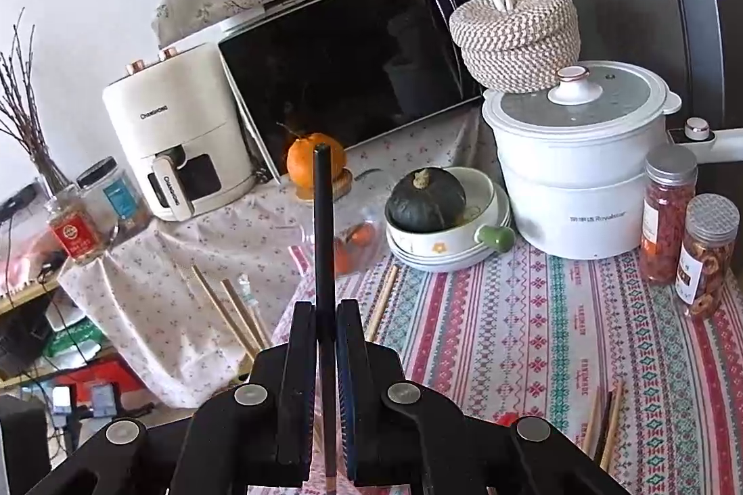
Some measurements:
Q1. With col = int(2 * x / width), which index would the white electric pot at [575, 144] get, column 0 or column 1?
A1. column 1

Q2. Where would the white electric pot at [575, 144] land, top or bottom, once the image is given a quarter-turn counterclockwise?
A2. top

